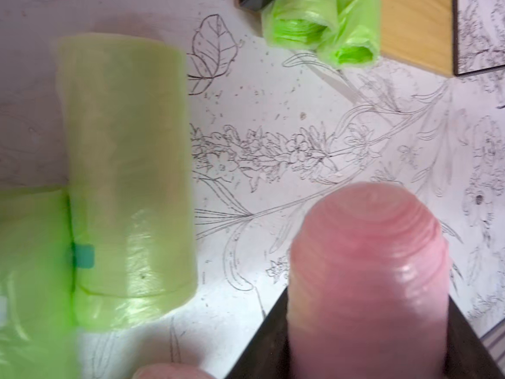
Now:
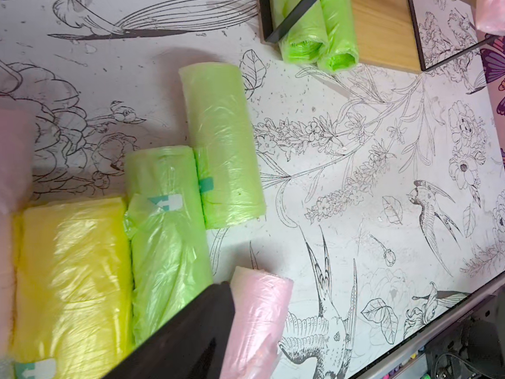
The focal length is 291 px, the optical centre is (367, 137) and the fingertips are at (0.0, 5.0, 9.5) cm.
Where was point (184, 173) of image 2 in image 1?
[23, 248]
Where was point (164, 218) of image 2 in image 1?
out of view
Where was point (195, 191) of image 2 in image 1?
[56, 268]
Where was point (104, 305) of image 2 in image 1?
out of view
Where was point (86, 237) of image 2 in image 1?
out of view
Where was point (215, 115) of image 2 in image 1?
[116, 132]
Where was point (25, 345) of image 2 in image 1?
out of view
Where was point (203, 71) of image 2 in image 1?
[100, 51]
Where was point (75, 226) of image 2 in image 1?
out of view
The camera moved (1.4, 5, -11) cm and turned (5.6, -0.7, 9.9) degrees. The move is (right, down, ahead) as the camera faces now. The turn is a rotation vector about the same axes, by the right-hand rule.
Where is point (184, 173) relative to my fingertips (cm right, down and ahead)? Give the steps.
Match in image 1: (23, 248)
Lens distortion: small
Corrected for the turn = (23, 248) rotated by (-5.6, 0.7, -9.9) degrees = (41, 341)
Disparity in y = 341 - 173 = 168 px
Pixels from centre = 341 - 137 = 204 px
Depth = (focal length * move down - pixels from centre * move ahead) / disparity = (291 * 5 - 204 * (-11)) / 168 = (1455 - (-2244)) / 168 = 3699 / 168 = 22.0 cm
Right of the camera ~ -13.8 cm
Down from the camera ~ 2.5 cm
Offset = (right, down, depth) - fingertips = (-13.8, 2.5, 22.0) - (0.0, 5.0, 9.5) = (-13.8, -2.5, 12.5) cm
If I closed now, would that point be between the fingertips? no
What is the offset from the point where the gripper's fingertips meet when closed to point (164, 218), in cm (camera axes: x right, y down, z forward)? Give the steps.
Match in image 1: out of view, so can't triangulate
Estimated depth ~ 20.3 cm
Right of the camera ~ -14.1 cm
Down from the camera ~ 5.3 cm
Offset = (right, down, depth) - fingertips = (-14.1, 5.3, 20.3) - (0.0, 5.0, 9.5) = (-14.1, 0.3, 10.8) cm
If I closed now, would that point be between the fingertips? no
